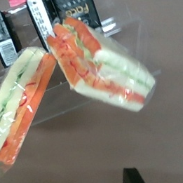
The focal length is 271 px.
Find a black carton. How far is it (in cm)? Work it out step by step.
Location: (75, 1)
Edge pixels: (58, 14), (93, 1)
Apparent span = √((93 − 58)² + (14 − 1)²) = 37 px
True span ≈ 5.1 cm
Distance from the camera = focal length × true span / apparent span = 271 × 5.1 / 37 = 37.4 cm
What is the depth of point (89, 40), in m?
0.258
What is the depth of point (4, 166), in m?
0.272
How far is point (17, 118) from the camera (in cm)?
28.8
